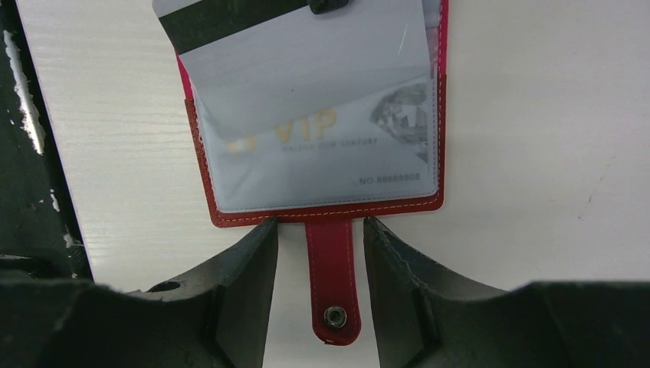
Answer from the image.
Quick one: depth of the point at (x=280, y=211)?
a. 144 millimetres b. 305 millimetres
a. 144 millimetres

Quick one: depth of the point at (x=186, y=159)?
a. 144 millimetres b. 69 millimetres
a. 144 millimetres

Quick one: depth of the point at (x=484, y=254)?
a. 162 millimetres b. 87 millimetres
a. 162 millimetres

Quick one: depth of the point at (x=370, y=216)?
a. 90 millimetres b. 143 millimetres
b. 143 millimetres

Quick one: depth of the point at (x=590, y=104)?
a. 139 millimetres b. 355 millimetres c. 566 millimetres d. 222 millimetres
a. 139 millimetres

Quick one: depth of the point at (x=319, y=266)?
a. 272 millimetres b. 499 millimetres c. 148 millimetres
c. 148 millimetres

